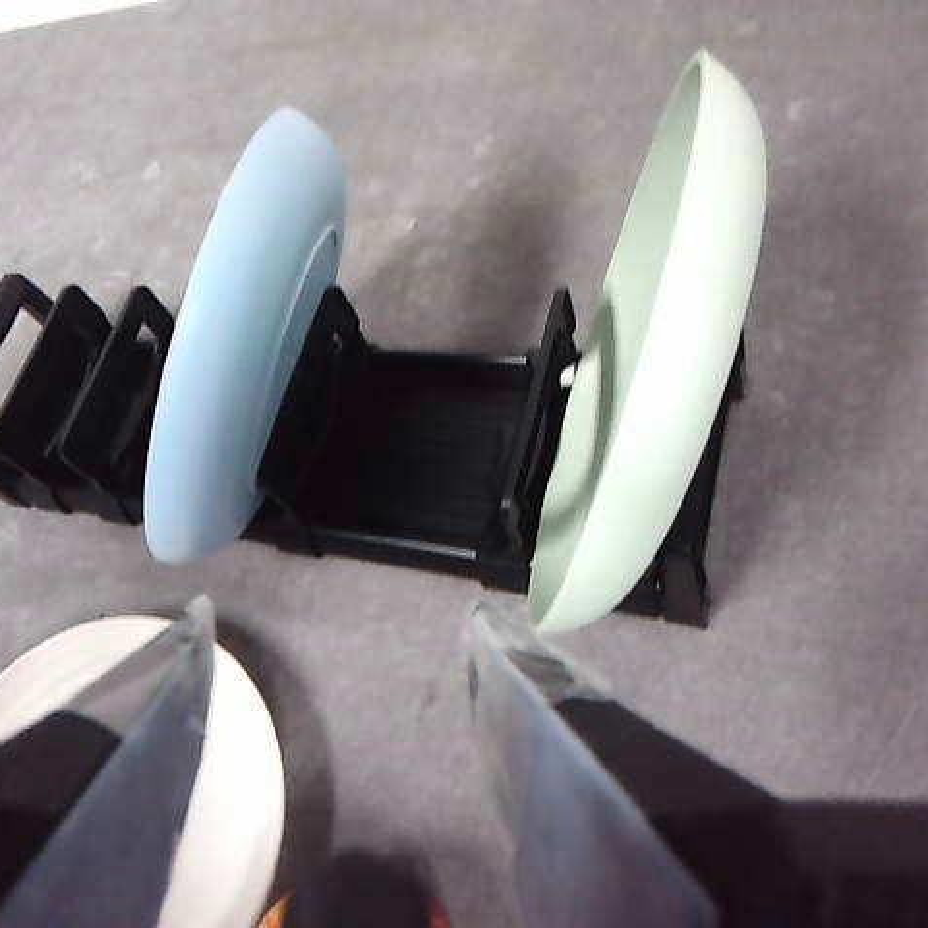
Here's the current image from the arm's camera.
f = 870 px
Prompt: The rack near (405, 455): how far in front of the fingers, along the direction the hand points in centimeters? Round it. Number only.
Response: 29

Prompt: To aim at the yellow plate near (240, 776), must I shift up or down in what my camera sees?
Response: down

Prompt: What's the left-right separation from the fingertips to the light blue plate near (240, 329) in centimeters? Round it.
Response: left by 3

Prompt: What distance lies between the pale green plate near (666, 329) and the tips of the gripper in centimeters? Round it. Number only.
Response: 12

Prompt: Tell me which way, left or right, the TCP should go for the rack near (405, 455).
Response: right

Prompt: Along the approach axis only, how far from the fingertips to the yellow plate near (240, 776) in centimeters? Round it. Number only.
Response: 19

Prompt: Relative to the gripper, how far over to the left or right is the yellow plate near (240, 776) in centimeters? Round it.
Response: left by 4

Prompt: How much more must the gripper move forward for its fingers to be level with the light blue plate near (240, 329) in centimeters? Round it. Number only.
Response: 17

